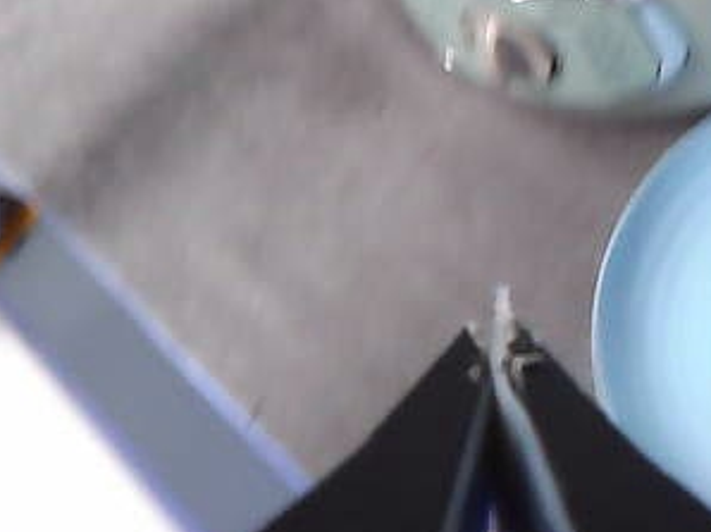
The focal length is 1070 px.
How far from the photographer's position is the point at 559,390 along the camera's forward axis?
0.363 feet

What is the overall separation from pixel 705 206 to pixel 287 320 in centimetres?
19.8

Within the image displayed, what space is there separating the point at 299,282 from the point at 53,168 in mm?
199

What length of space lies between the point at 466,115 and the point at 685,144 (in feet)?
0.414

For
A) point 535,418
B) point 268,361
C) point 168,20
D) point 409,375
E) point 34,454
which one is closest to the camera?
point 535,418

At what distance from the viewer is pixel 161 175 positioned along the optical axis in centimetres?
58.9

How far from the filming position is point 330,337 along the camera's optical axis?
0.489 m

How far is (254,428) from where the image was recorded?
0.489 m

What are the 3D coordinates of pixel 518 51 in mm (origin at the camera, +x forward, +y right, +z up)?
(389, 60, 79)

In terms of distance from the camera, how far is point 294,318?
504 mm

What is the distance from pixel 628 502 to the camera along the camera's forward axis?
0.291 ft

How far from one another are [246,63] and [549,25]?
0.852 feet

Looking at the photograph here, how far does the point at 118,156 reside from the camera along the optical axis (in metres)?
0.612

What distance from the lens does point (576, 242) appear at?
0.446 m

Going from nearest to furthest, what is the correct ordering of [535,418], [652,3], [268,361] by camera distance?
1. [535,418]
2. [652,3]
3. [268,361]

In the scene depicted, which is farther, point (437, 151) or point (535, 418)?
point (437, 151)

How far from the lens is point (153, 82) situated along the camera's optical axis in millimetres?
626

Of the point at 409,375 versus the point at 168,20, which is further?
the point at 168,20

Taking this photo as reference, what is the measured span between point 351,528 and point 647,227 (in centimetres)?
34.7

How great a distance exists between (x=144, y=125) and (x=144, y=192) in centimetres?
4.6

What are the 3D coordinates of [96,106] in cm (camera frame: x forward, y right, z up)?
(64.1, -14.9, 9.3)

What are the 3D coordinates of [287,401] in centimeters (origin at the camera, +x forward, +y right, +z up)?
(48.5, -2.9, -5.8)

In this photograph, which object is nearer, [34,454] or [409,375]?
[409,375]
